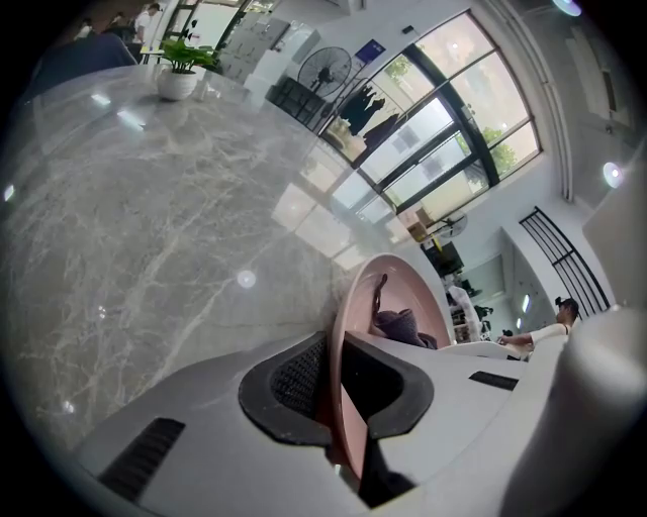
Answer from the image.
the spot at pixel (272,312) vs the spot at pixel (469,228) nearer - The spot at pixel (272,312).
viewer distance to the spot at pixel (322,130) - 2.55 meters.
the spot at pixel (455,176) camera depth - 2.66 meters.
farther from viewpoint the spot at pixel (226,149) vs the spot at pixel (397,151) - The spot at pixel (397,151).
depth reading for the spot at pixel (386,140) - 2.57 meters.
